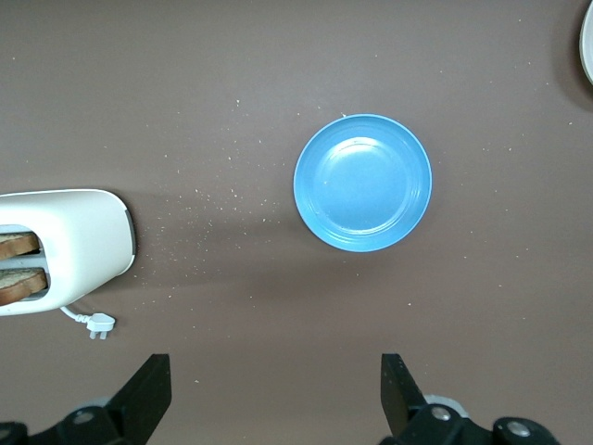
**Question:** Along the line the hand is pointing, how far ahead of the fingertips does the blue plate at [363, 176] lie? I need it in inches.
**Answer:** 14.9in in the pointing direction.

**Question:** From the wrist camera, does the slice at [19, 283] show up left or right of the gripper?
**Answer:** Going by the photo, left.

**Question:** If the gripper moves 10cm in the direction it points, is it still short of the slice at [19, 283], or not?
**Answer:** yes

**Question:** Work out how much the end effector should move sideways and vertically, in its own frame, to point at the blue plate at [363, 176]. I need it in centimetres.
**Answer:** It's 10.4cm right and 10.3cm up.

